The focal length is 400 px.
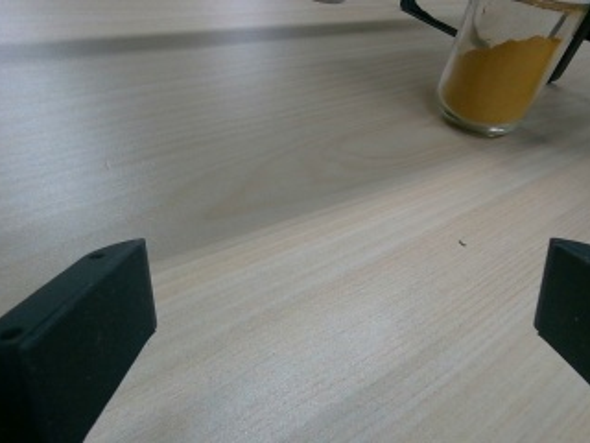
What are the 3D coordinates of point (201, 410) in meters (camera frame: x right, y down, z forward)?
(-0.026, 0.053, 0.113)

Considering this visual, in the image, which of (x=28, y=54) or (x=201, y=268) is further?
(x=28, y=54)

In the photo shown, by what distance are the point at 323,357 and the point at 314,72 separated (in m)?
0.215

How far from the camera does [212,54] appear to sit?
0.283 metres

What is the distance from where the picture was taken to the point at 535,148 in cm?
24.6

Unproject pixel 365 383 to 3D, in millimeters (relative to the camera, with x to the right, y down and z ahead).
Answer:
(22, 51, 124)

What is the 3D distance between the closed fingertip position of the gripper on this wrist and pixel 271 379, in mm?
46

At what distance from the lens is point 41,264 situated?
142mm

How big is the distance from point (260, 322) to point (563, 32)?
218 mm

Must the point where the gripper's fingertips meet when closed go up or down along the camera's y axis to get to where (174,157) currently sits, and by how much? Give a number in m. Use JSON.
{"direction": "up", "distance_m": 0.038}

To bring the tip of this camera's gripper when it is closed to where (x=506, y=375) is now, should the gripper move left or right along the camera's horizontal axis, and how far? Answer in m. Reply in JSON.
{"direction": "right", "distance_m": 0.056}

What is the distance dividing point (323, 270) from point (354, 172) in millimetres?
68

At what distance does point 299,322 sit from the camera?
13.7 cm

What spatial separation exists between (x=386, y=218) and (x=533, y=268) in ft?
0.219

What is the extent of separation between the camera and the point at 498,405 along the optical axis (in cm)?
12.3

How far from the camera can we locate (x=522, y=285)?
0.526ft

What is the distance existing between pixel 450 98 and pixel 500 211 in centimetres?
8.9

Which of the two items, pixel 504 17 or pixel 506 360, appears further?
pixel 504 17

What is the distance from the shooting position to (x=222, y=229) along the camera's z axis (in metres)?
0.164

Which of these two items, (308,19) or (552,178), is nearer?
(552,178)

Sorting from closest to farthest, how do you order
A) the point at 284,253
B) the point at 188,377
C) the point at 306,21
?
the point at 188,377 → the point at 284,253 → the point at 306,21

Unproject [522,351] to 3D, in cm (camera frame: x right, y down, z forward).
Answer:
(8.1, 4.6, 13.8)

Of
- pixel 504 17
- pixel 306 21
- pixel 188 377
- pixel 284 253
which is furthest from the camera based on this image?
pixel 306 21

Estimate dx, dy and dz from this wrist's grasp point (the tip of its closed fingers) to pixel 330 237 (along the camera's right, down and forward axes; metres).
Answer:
(0.001, -0.001, 0.055)

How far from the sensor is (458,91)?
0.789 ft

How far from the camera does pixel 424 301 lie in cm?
14.9

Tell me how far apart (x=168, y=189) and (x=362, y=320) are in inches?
3.93
